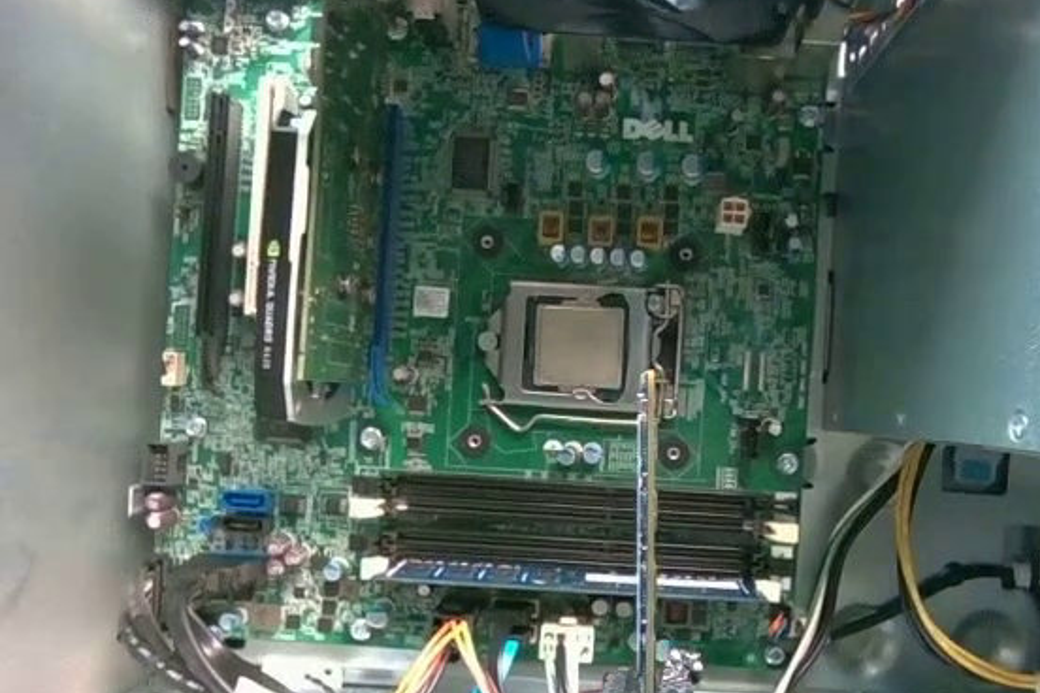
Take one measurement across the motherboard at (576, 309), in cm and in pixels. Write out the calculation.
Physical span ≈ 24.3 cm
Edges: (169, 287), (811, 323)
Apparent span = sqrt((811 - 169)^2 + (323 - 287)^2) = 643 px
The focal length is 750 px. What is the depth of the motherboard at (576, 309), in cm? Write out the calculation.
Depth = focal length * physical span / apparent span = 750 * 24.3 / 643 = 28.3 cm
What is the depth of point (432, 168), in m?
0.282
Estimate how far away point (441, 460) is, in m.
0.282
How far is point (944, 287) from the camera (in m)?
0.194
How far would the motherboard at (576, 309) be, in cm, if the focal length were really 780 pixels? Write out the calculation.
Depth = focal length * physical span / apparent span = 780 * 24.3 / 643 = 29.5 cm
